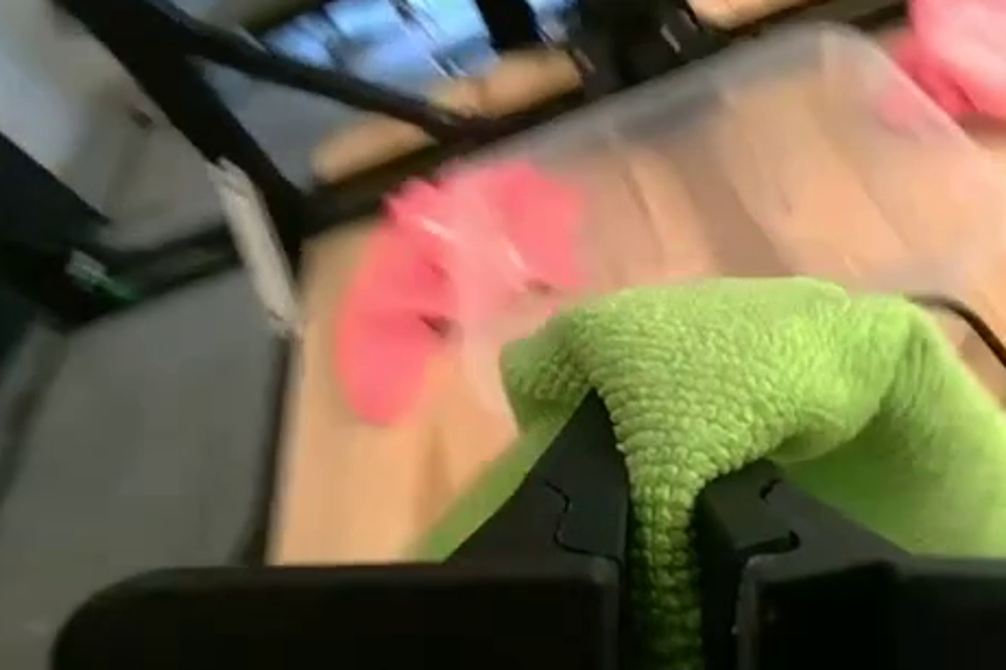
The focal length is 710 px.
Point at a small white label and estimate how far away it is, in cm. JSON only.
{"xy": [260, 249], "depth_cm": 62.1}
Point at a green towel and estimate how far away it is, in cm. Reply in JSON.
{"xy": [793, 372], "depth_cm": 9.2}
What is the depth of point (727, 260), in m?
0.513
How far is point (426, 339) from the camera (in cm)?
55.7
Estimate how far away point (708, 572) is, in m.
0.069
